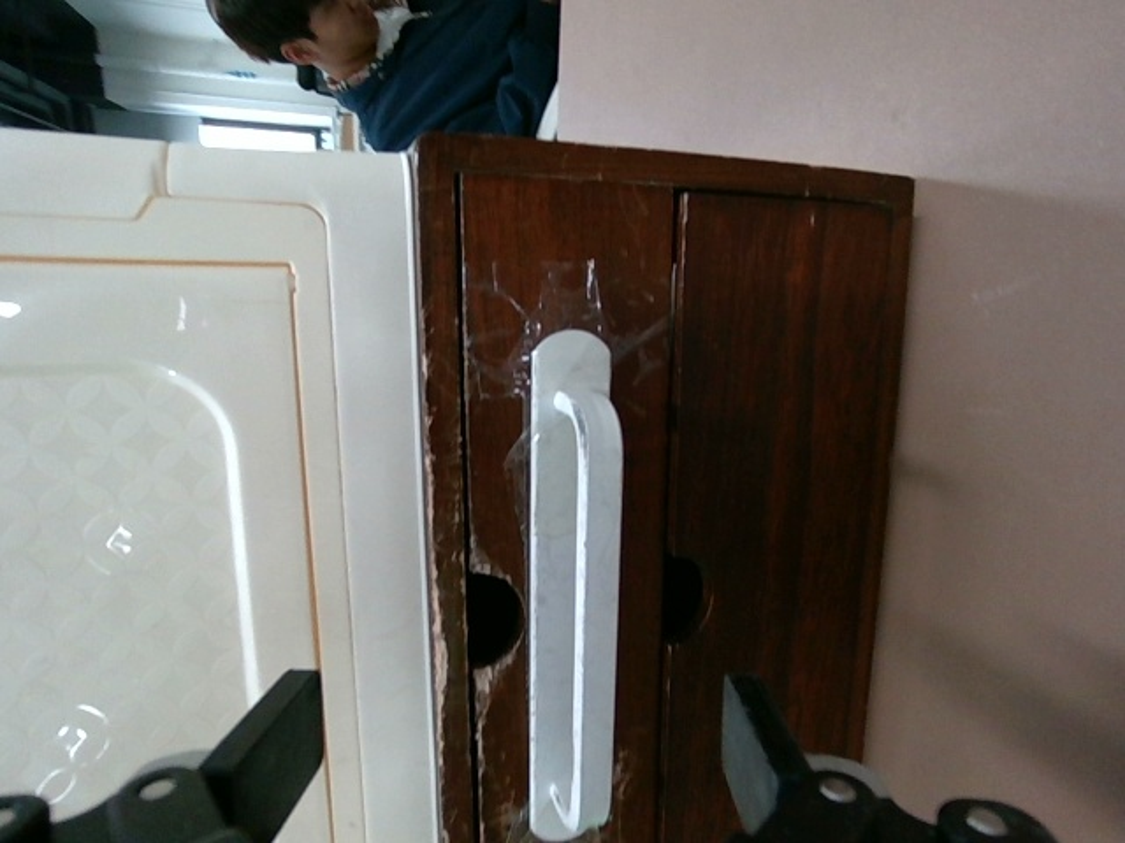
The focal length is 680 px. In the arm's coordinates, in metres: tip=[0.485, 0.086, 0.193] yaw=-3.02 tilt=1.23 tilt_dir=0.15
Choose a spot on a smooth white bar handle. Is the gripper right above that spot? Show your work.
Smooth white bar handle: pixel (575, 429)
Where the gripper would land: (1091, 539)
Gap right in the image: about -0.064 m
Gap up in the image: about 0.040 m
Image right, in the arm's axes = (cos(yaw), sin(yaw)) = (cos(-3.02), sin(-3.02)) = (-0.993, -0.121)
Image up, in the arm's axes = (-sin(yaw), cos(yaw)) = (0.121, -0.993)
Move = gap right * image right + gap up * image up = -0.064 * (-0.993, -0.121) + 0.040 * (0.121, -0.993) = (0.068, -0.032) m
New position = tip + move = (0.485, 0.086) + (0.068, -0.032) = (0.553, 0.054) m
Length of the move = sqrt(0.068^2 + (-0.032)^2) = 0.075 m
Lined up (within 0.02 m)? 0.075 >= 0.02, so no
